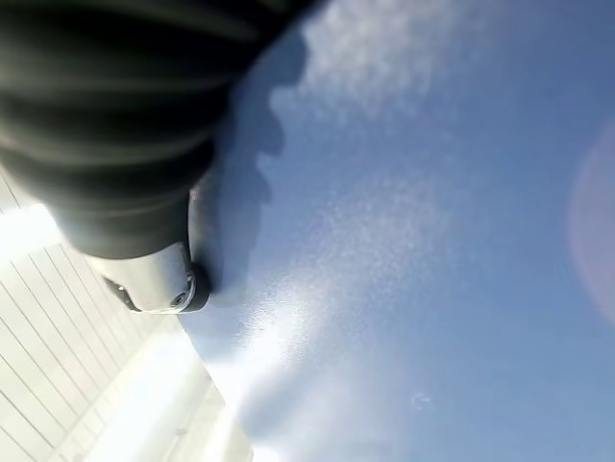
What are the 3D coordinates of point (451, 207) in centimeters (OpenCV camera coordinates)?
(3.7, -0.9, 6.9)

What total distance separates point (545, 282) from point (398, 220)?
0.035 metres

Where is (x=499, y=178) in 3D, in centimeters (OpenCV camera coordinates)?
(4.2, -1.3, 6.2)

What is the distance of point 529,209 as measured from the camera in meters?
0.063

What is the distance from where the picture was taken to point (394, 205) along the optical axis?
76 mm

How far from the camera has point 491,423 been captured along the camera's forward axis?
10.0cm

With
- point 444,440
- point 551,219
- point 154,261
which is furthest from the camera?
point 444,440

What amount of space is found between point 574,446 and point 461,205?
0.276 feet

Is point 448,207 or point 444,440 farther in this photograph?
point 444,440

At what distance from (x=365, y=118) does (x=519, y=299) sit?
57mm

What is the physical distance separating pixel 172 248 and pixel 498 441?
12.5cm

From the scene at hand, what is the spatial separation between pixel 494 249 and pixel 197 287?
0.295 feet

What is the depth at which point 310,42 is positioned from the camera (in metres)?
0.060

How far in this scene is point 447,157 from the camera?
6.4 centimetres

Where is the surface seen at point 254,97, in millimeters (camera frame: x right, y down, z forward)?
(-8, -33, 69)

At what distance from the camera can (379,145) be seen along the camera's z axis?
0.068m

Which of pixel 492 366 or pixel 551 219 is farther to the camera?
pixel 492 366

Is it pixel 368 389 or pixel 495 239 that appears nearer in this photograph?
pixel 495 239

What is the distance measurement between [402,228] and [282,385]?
100 mm

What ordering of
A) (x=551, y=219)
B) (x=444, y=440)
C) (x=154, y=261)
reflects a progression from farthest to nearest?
(x=444, y=440) > (x=154, y=261) > (x=551, y=219)

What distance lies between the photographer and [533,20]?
4.7 cm

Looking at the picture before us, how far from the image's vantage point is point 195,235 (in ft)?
0.326

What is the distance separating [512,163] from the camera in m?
0.059
